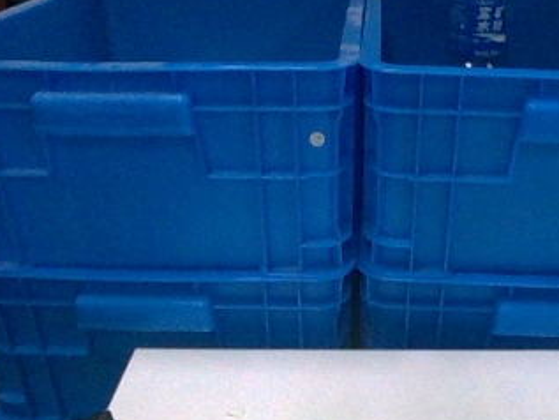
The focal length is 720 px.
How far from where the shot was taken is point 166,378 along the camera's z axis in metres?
0.514

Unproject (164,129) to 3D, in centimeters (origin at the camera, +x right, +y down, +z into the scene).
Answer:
(-7.3, -5.1, 47.8)

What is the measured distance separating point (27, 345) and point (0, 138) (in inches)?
6.90

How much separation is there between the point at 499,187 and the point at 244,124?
18.2cm

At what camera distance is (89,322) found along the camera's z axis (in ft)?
1.822

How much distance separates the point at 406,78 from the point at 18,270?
0.316 meters

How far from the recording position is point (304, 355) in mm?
530

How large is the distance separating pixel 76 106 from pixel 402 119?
0.212 m

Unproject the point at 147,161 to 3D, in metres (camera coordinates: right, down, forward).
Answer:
(-0.089, -0.032, 0.504)

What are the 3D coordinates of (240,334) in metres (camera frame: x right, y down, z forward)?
(-0.030, 0.098, 0.560)

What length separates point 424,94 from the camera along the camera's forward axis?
1.537 feet

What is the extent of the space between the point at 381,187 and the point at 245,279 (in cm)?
12.1

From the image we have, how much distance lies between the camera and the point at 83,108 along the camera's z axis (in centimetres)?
48.2

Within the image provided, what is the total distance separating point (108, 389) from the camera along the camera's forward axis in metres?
0.601

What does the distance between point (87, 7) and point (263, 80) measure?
43.4 centimetres

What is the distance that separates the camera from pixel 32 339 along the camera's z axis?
58.5 cm

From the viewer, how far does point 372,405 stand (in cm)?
47.8

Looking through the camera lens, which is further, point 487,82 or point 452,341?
point 452,341

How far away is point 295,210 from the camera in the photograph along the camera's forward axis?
51.2 centimetres

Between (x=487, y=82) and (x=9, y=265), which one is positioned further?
(x=9, y=265)
